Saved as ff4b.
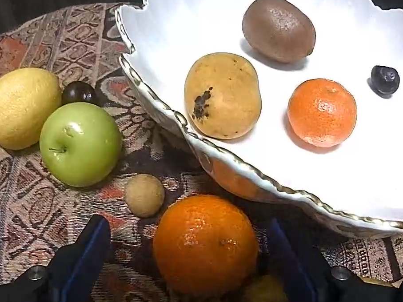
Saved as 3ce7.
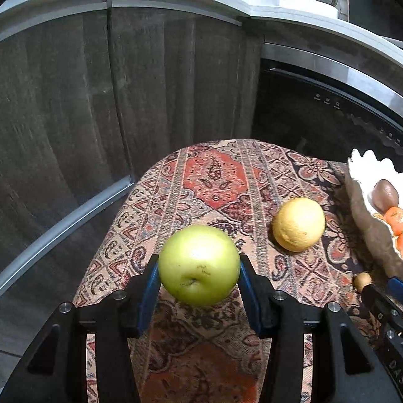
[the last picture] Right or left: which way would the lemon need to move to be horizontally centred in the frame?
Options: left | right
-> left
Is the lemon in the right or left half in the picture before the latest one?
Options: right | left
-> left
